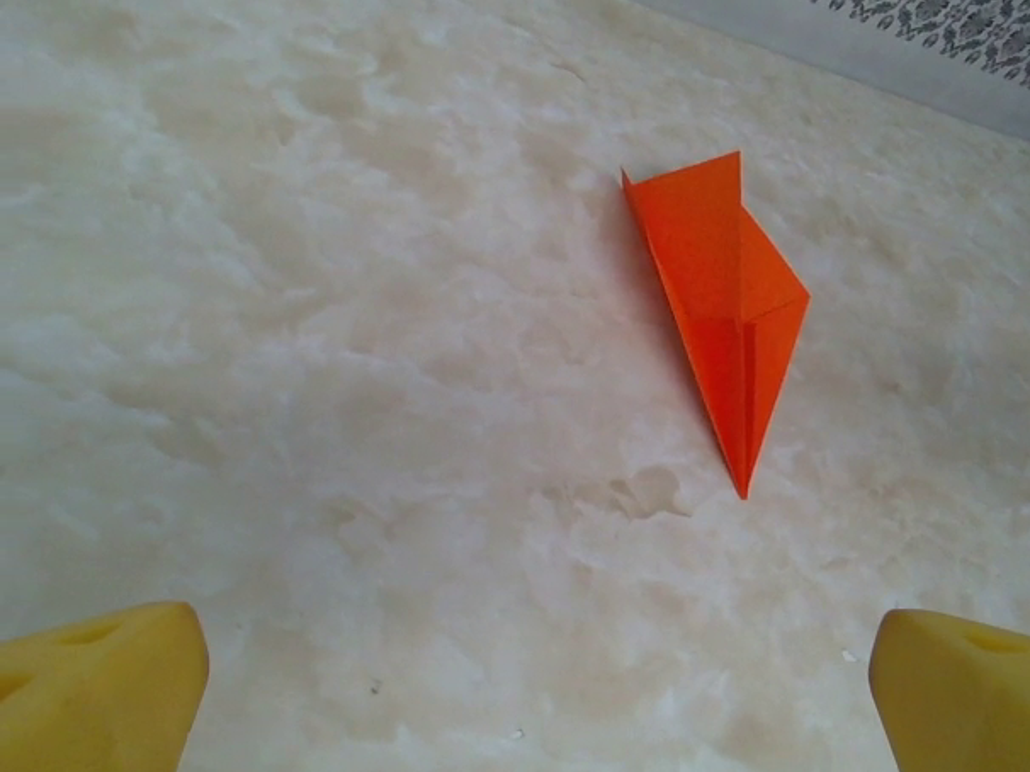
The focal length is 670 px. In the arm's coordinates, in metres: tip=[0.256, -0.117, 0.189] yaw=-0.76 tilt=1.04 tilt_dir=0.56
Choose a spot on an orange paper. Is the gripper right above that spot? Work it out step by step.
Orange paper: at (738, 301)
Where the gripper would land: (338, 730)
Error right in the image ≈ 0.174 m
Error up in the image ≈ 0.212 m
Image right, in the arm's axes = (cos(yaw), sin(yaw)) = (cos(-0.76), sin(-0.76)) = (0.725, -0.689)
Image up, in the arm's axes = (-sin(yaw), cos(yaw)) = (0.689, 0.725)
Move = error right * image right + error up * image up = 0.174 * (0.725, -0.689) + 0.212 * (0.689, 0.725) = (0.272, 0.034) m
Target = tip + move = (0.256, -0.117) + (0.272, 0.034) = (0.528, -0.083) m
Distance to move = sqrt(0.272^2 + 0.034^2) = 0.274 m
Lined up (within 0.02 m)? 0.274 >= 0.02, so no
